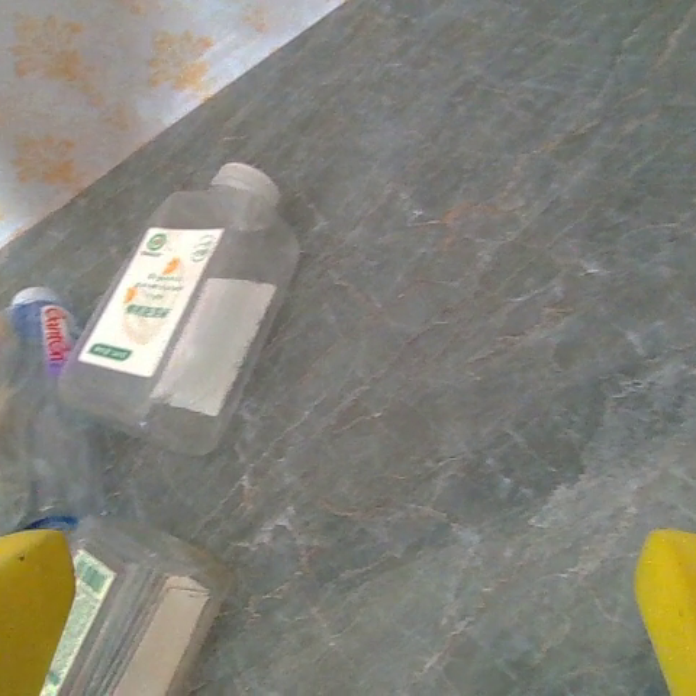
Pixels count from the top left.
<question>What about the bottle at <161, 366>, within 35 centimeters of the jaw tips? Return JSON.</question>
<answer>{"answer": true}</answer>
